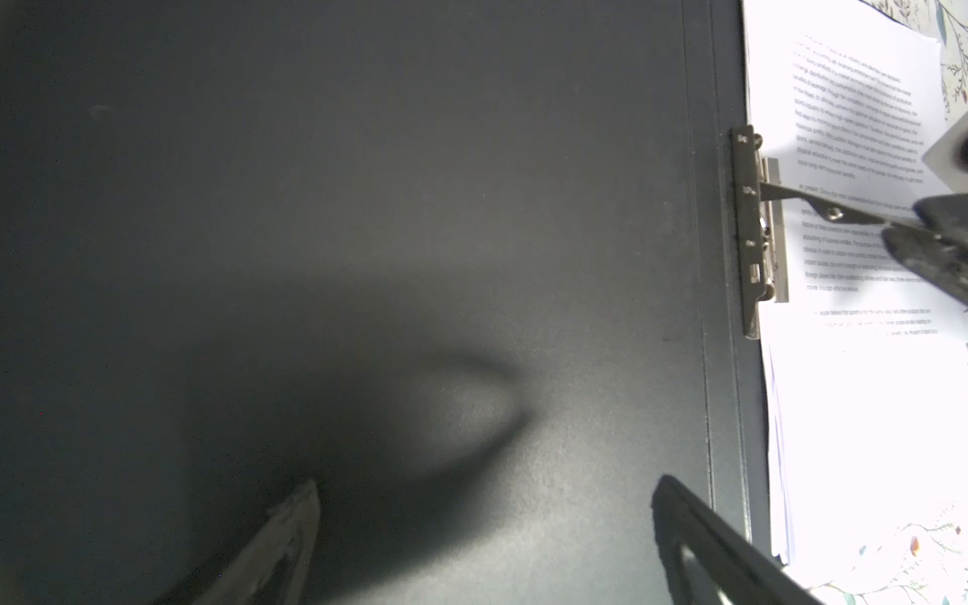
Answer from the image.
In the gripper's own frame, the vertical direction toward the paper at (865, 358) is down.
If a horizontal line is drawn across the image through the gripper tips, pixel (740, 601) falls below it.
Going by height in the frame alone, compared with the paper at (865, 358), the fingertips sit lower.
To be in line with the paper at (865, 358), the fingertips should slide 23.3 centimeters right.
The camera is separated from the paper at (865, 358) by 20.5 centimeters.
